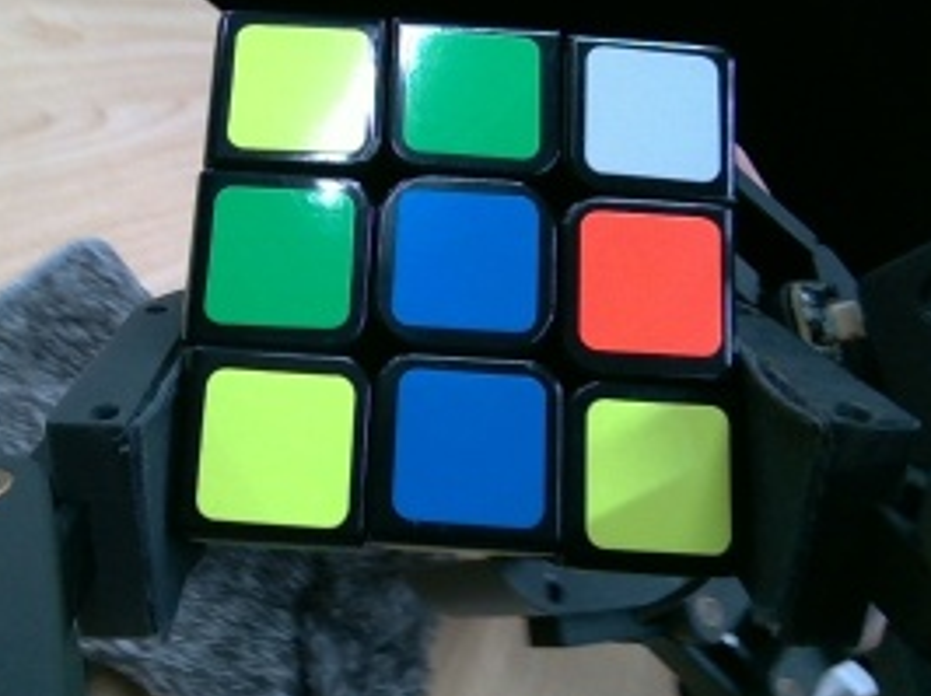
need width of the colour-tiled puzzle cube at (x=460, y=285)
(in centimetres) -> Approximately 6.2 centimetres.
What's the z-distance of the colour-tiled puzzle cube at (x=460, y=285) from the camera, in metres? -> Approximately 0.087 metres.
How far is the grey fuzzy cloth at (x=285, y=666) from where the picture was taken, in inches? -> Approximately 7.2 inches.
